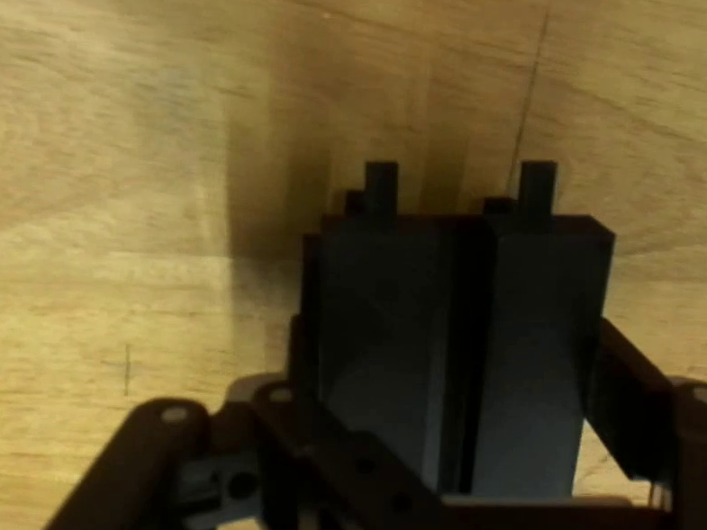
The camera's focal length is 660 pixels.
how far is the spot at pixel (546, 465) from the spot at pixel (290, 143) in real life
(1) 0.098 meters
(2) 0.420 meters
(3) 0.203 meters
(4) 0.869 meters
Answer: 1
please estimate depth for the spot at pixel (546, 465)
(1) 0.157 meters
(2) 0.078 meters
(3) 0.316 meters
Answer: 1
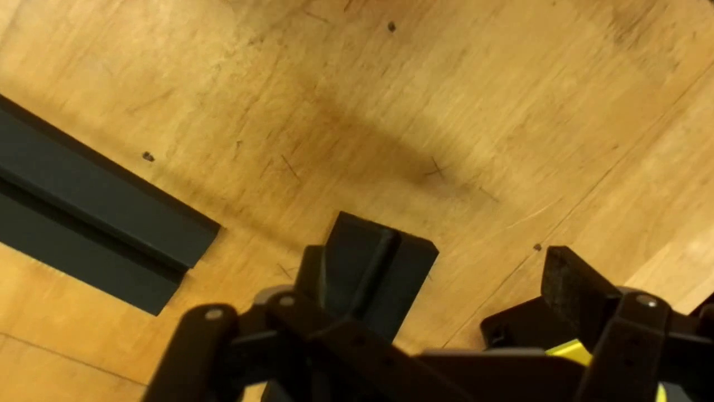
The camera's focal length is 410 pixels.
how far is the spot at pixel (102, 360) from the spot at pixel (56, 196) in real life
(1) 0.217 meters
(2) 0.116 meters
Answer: 2
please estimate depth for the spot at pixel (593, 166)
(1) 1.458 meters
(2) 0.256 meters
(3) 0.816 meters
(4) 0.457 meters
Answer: 2
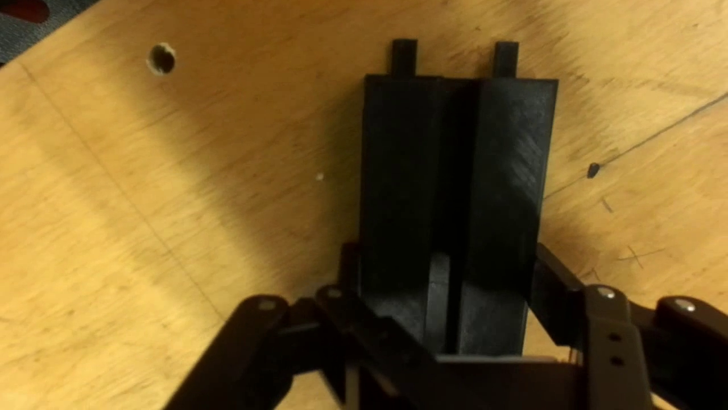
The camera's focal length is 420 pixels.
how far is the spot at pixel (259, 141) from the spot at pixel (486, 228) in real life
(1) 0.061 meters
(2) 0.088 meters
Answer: 2
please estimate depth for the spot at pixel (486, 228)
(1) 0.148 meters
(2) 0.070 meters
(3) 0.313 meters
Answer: 1
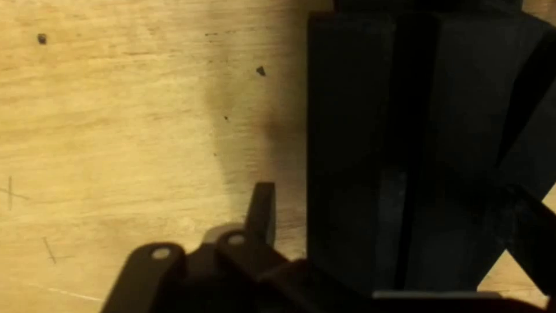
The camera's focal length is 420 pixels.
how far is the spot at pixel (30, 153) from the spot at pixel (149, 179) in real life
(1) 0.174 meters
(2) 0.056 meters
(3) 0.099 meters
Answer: 2
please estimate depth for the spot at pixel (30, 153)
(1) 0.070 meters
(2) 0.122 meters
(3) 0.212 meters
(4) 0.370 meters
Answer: 3
